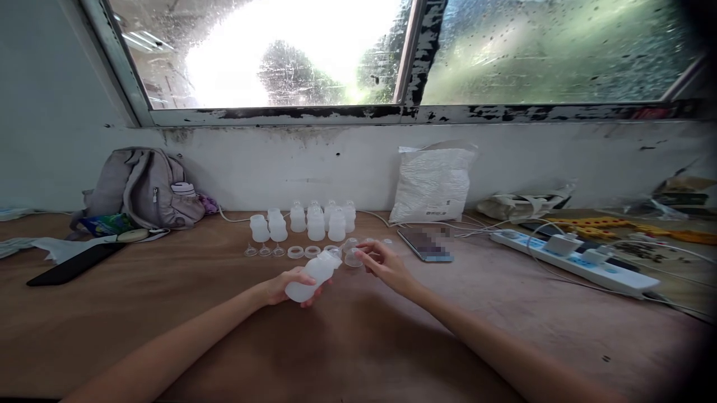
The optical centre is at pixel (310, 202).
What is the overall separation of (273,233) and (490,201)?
2.551ft

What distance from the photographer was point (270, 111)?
599mm

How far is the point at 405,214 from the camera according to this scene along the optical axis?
1.961ft

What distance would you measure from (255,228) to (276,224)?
6.2 centimetres

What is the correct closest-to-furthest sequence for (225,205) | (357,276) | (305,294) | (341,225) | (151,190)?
(305,294) → (357,276) → (341,225) → (151,190) → (225,205)

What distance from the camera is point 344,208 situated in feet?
1.729

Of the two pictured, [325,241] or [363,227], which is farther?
[363,227]

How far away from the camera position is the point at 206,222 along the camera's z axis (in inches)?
27.21

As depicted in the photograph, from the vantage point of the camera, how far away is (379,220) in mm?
646

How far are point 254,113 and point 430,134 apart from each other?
59.9cm

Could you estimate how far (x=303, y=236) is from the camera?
21.86 inches

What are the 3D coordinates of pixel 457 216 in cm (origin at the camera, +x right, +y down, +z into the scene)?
(49.5, 6.2, 59.6)

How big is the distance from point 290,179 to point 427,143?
498mm

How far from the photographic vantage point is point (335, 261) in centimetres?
30.2

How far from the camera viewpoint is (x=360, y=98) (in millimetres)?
4775

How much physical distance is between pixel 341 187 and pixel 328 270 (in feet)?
1.482

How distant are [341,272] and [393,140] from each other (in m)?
0.559

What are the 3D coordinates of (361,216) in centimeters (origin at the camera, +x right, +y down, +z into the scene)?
(20.3, 7.6, 69.6)

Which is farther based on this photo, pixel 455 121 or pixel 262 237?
pixel 455 121

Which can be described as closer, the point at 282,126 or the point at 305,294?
the point at 305,294

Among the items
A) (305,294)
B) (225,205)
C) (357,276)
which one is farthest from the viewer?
(225,205)

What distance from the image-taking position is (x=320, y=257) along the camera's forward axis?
30.2 cm

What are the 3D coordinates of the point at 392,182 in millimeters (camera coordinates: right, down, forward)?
(307, -99, 658)
